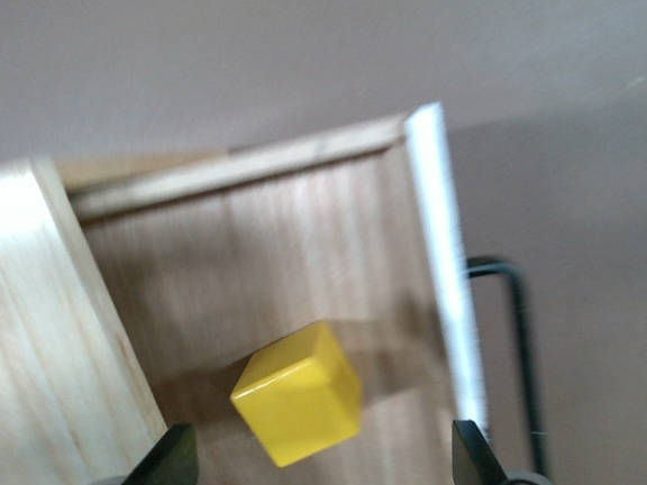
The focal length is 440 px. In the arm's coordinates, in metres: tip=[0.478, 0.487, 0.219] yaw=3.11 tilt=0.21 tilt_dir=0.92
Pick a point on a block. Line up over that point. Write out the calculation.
Block: pixel (298, 393)
Spot straight below the gripper: (354, 321)
Error right in the picture ≈ -0.021 m
Error up in the picture ≈ -0.013 m
Picture right, in the arm's axes = (cos(yaw), sin(yaw)) = (cos(3.11), sin(3.11)) = (-1.000, 0.032)
Picture up, in the arm's axes = (-sin(yaw), cos(yaw)) = (-0.032, -1.000)
Move = error right × picture right + error up × picture up = -0.021 × (-1.000, 0.032) + (-0.013) × (-0.032, -1.000) = (0.021, 0.012) m
New position = tip + move = (0.478, 0.487) + (0.021, 0.012) = (0.499, 0.499) m
Distance to move = √(0.021² + 0.012²) = 0.024 m
Lined up before moving (within 0.02 m)? 0.024 ≥ 0.02, so no
